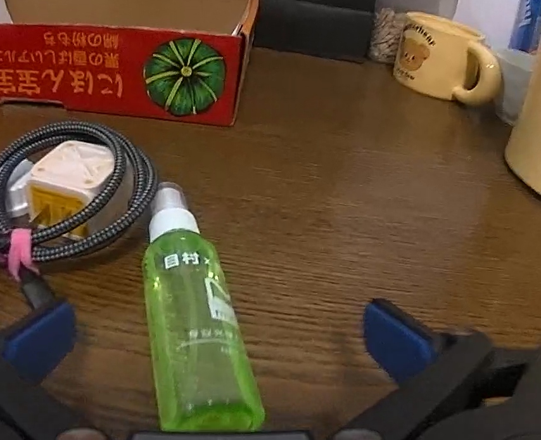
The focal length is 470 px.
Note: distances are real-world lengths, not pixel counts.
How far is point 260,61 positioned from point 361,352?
0.386 m

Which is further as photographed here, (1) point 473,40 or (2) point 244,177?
(1) point 473,40

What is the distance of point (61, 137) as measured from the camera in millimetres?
234

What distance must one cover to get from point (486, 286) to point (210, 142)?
0.202m

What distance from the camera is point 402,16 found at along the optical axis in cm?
52.4

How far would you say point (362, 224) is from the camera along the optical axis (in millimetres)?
266

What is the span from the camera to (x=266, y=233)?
0.247 meters

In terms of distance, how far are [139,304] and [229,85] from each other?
18.7cm

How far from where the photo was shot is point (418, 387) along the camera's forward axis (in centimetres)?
7.4

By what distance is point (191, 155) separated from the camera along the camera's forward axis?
305 millimetres

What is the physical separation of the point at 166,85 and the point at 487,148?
28.2 centimetres

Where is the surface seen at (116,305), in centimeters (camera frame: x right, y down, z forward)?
(-6.4, 3.7, 18.9)

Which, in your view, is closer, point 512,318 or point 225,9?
point 512,318

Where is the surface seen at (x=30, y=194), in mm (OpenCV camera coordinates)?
(-115, -11, 205)

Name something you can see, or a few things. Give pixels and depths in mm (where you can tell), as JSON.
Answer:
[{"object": "bear mug", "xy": [443, 58], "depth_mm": 459}, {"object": "green spray bottle", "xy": [196, 324], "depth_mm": 151}, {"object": "coiled braided cable", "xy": [94, 203]}]

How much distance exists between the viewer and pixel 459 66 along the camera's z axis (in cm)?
46.1

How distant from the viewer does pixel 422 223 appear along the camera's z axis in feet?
0.910

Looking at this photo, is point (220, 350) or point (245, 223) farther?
point (245, 223)
